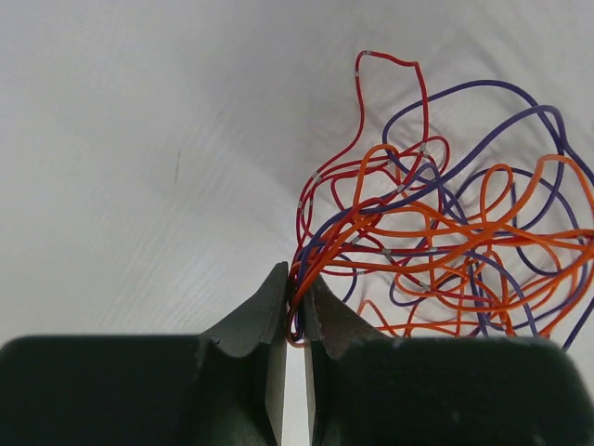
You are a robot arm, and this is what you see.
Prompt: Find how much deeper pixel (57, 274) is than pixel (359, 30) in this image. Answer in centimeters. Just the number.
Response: 8.8

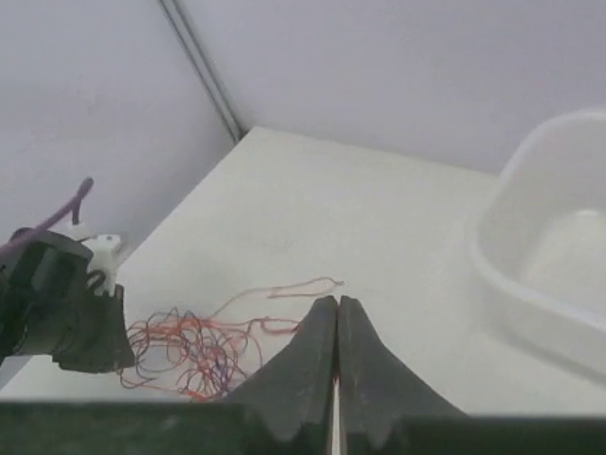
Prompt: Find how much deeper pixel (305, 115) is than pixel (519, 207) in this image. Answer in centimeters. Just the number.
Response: 37.2

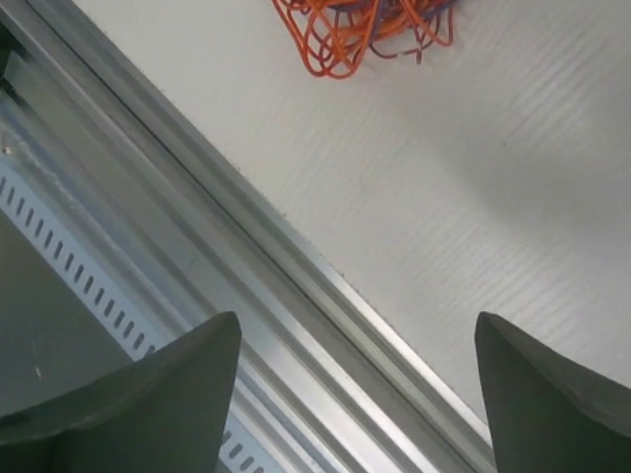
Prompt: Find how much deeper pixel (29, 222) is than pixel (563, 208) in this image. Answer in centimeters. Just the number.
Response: 17.9

